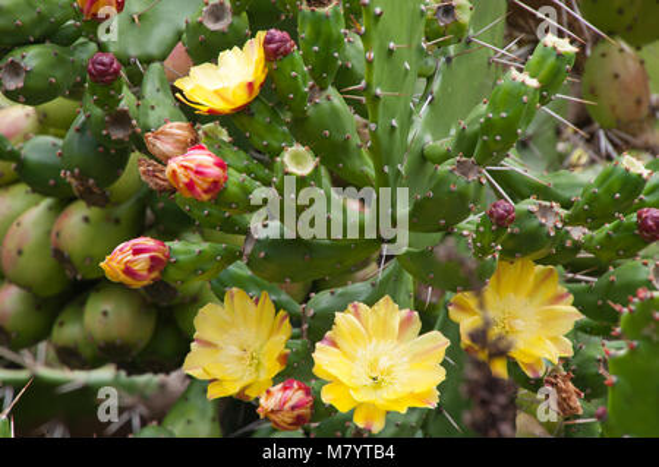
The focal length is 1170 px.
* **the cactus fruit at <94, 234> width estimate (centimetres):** 4.4
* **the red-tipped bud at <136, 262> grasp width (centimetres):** 2.1
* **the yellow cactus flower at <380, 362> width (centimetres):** 5.5
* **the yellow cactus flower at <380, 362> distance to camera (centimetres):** 49.4
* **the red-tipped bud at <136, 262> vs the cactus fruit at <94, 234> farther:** cactus fruit
